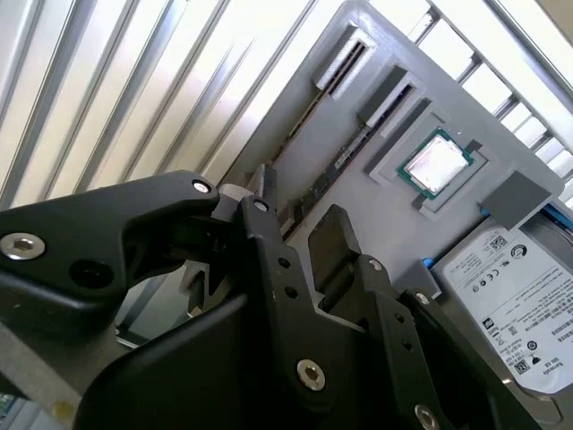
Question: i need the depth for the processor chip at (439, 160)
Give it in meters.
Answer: about 0.225 meters

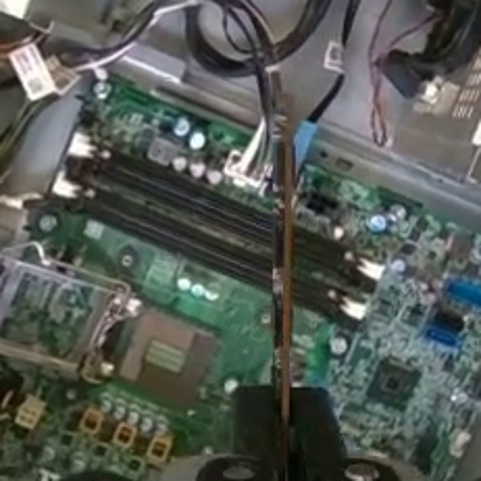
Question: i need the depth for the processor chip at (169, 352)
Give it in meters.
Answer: about 0.413 meters

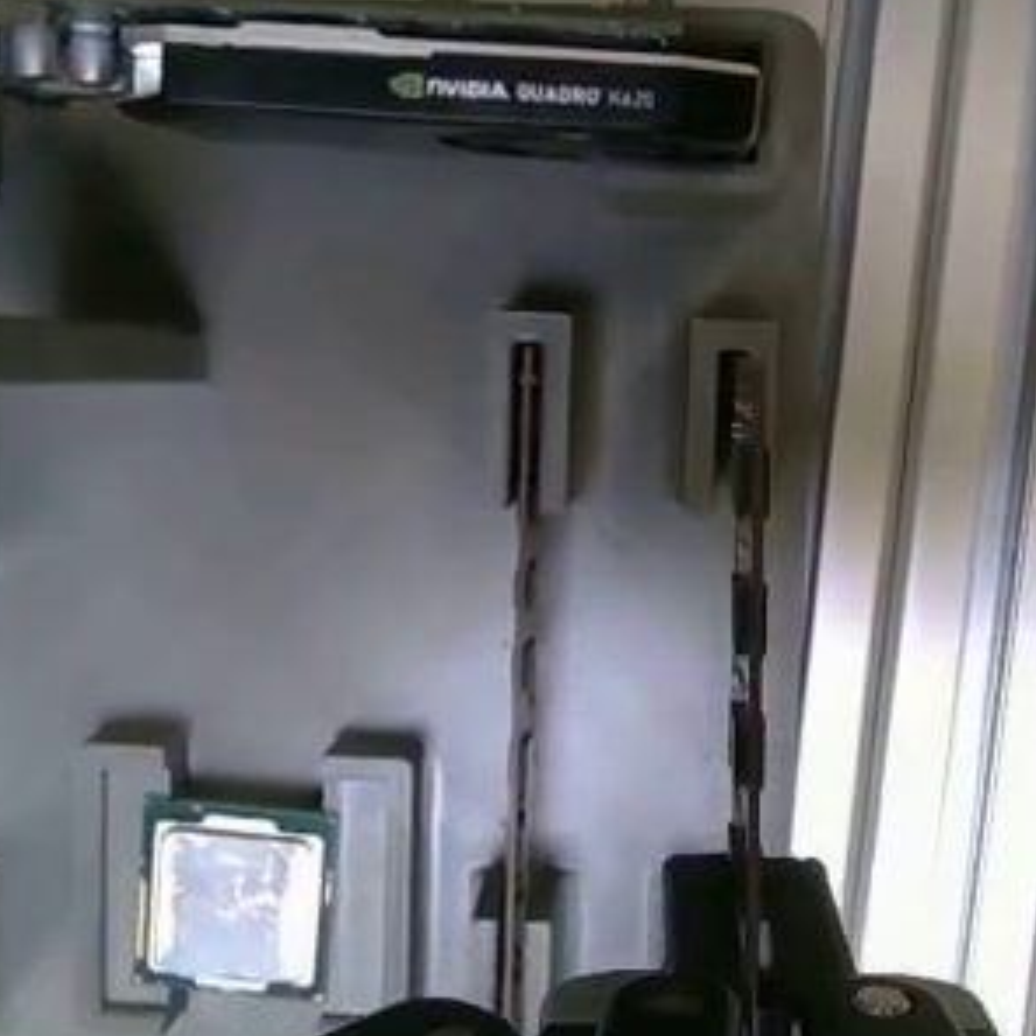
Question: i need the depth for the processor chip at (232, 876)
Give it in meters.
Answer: about 0.263 meters

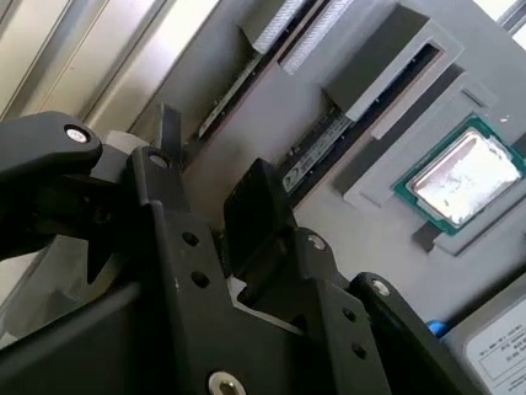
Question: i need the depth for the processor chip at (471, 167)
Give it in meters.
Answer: about 0.169 meters

